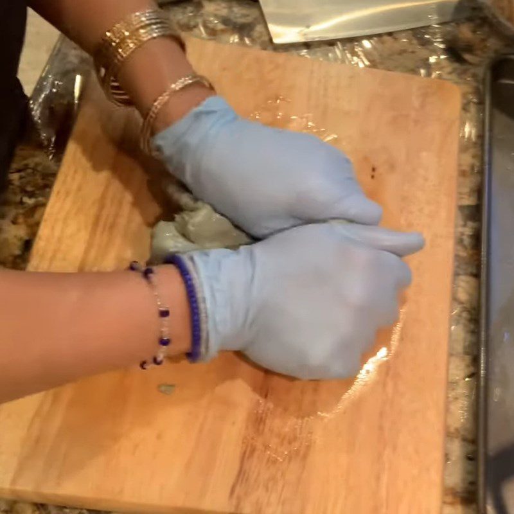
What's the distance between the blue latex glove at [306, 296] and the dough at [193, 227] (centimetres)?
8.8
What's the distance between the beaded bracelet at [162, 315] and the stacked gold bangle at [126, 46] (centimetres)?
19.1
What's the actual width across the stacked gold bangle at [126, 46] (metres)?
0.062
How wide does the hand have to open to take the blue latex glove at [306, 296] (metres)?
0.094
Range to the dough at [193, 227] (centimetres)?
67.2
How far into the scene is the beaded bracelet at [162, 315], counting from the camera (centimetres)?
61.4
